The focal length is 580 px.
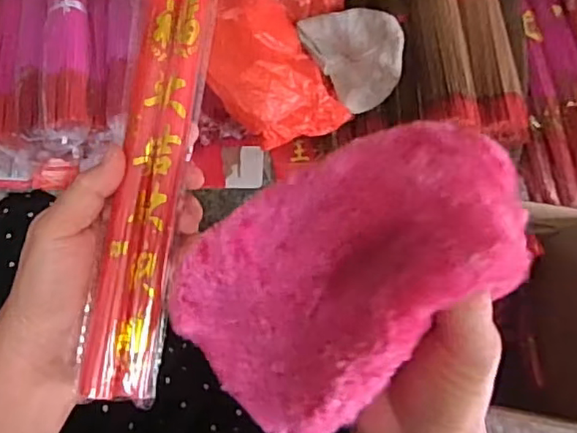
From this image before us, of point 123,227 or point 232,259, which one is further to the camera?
point 123,227

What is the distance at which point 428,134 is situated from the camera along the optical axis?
0.822ft

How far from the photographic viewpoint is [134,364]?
0.987 ft

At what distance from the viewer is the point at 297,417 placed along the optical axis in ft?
0.867

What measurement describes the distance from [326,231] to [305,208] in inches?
0.46

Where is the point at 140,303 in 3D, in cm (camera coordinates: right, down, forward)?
(-7.7, 4.5, 30.0)

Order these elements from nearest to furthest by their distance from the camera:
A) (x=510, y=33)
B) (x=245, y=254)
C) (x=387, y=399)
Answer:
(x=245, y=254) → (x=387, y=399) → (x=510, y=33)

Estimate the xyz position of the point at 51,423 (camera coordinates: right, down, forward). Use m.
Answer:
(-0.125, 0.108, 0.301)

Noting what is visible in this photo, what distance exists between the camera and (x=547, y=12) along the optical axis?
3.566 ft

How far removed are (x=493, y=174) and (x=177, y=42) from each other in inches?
6.71

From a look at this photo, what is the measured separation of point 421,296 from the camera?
0.730 ft

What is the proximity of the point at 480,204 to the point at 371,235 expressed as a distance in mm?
39

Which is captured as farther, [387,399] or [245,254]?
[387,399]

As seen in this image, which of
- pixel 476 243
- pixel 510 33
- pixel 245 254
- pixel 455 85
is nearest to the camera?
pixel 476 243

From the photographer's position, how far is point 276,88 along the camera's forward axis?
85.2cm

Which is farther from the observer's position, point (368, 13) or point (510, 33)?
point (510, 33)

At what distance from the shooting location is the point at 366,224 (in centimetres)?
23.4

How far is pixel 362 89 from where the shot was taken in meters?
0.945

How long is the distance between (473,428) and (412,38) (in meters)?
0.765

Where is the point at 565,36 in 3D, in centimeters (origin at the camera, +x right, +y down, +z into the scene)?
(45.3, -31.1, 108.5)

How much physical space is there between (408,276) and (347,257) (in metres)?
0.024

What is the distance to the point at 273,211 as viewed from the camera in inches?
9.57

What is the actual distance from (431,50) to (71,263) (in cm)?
77.9
